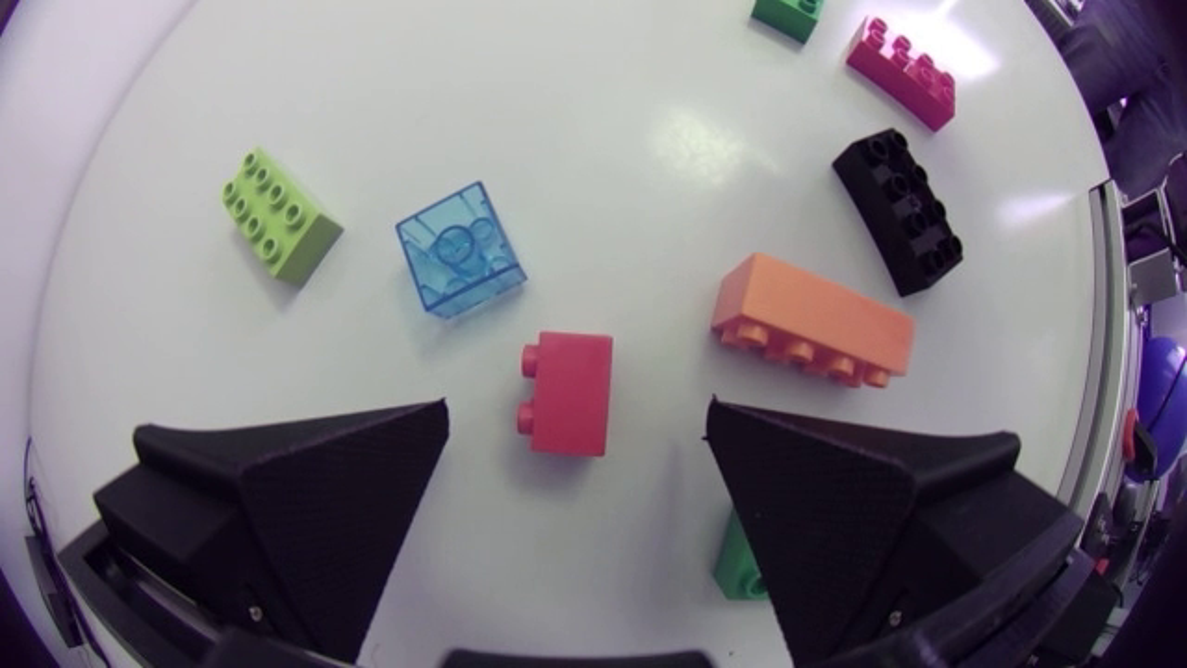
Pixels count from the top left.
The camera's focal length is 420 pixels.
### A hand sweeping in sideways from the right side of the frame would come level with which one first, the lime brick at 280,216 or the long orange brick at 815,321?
the long orange brick

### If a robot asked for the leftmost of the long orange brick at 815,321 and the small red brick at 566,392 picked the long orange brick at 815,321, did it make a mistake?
yes

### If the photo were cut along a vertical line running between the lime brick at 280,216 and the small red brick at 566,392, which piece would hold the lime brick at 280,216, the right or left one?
left

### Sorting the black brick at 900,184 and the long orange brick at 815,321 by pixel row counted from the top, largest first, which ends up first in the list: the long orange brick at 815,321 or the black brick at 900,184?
the long orange brick

